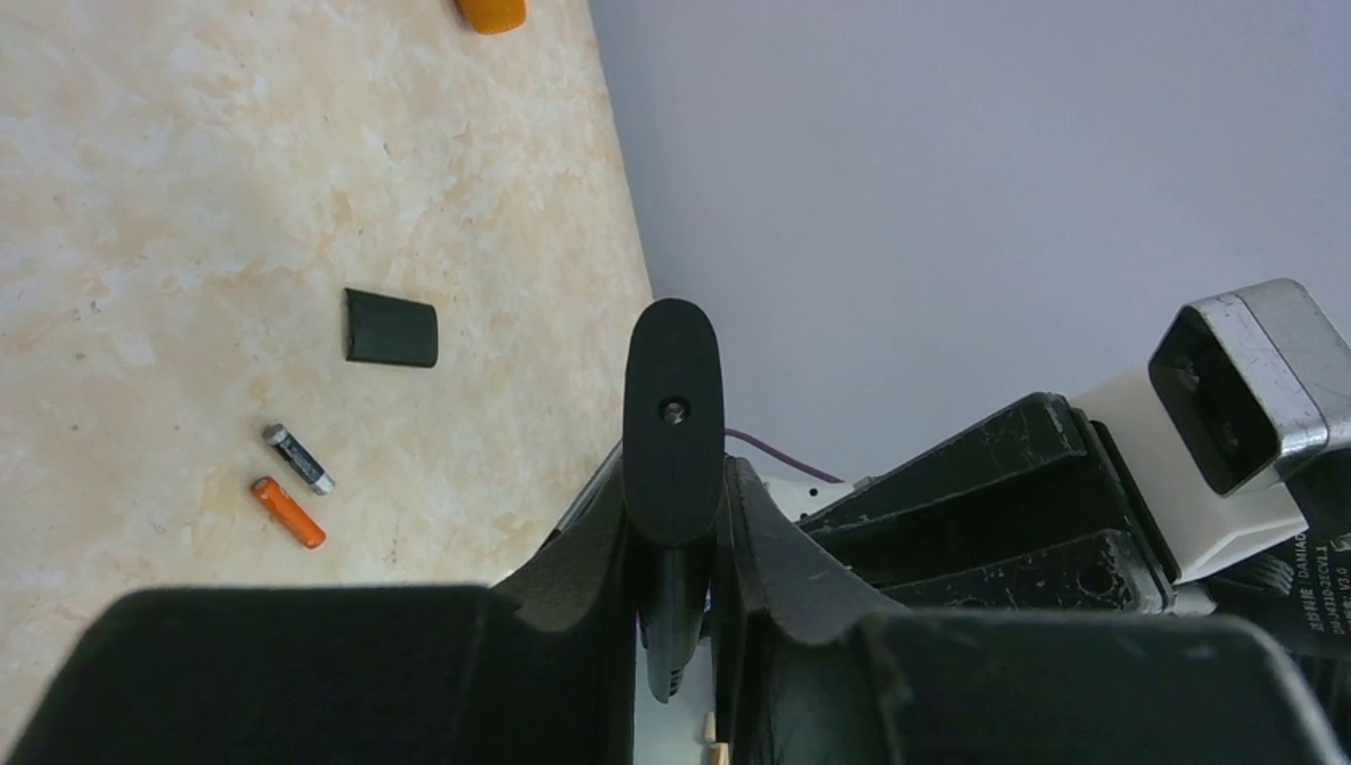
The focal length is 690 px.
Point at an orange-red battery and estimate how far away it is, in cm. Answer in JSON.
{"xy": [284, 509], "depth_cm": 31.4}
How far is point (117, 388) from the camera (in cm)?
25.9
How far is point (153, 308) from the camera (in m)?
0.27
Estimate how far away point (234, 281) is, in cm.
30.7
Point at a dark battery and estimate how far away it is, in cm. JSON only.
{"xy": [279, 437], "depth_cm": 31.5}
